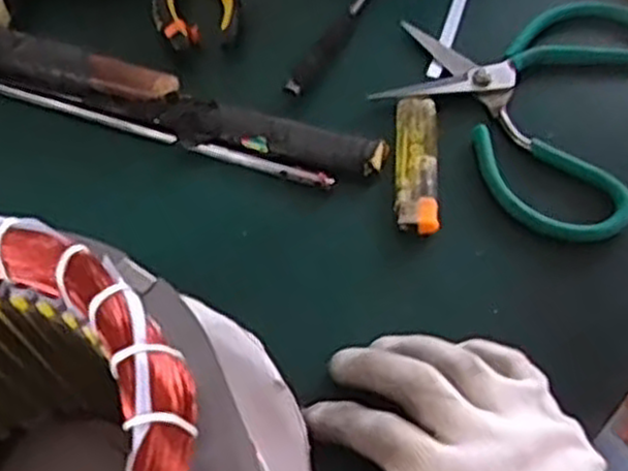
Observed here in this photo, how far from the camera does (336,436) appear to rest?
35.5 centimetres

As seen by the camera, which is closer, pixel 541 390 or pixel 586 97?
pixel 541 390

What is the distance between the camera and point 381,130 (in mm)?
458

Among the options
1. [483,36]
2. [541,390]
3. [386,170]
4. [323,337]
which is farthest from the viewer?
[483,36]

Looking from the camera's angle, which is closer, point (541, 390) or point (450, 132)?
point (541, 390)

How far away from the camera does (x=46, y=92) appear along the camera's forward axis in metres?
0.49

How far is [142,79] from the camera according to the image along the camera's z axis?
467mm

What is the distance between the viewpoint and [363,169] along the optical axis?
446 millimetres

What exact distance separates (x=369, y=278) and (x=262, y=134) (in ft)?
0.35

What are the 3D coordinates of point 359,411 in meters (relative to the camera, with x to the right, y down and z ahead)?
(0.020, 0.078, 0.352)

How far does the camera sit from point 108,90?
1.544ft

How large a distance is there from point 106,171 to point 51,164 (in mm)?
37

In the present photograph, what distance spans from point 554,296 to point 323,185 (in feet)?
0.45

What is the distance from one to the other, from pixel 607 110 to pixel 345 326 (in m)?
0.21

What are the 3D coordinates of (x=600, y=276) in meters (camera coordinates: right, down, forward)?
(0.152, 0.022, 0.413)

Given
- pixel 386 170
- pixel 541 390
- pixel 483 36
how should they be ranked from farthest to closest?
pixel 483 36 → pixel 386 170 → pixel 541 390

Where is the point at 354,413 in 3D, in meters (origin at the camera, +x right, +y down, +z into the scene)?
(0.018, 0.079, 0.353)

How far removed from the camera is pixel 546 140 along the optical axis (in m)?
0.45

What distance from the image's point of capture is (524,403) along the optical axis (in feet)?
1.16

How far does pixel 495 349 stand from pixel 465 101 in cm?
16.7

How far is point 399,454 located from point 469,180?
6.65 inches

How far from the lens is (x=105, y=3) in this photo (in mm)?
546

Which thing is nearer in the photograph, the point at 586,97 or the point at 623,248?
the point at 623,248
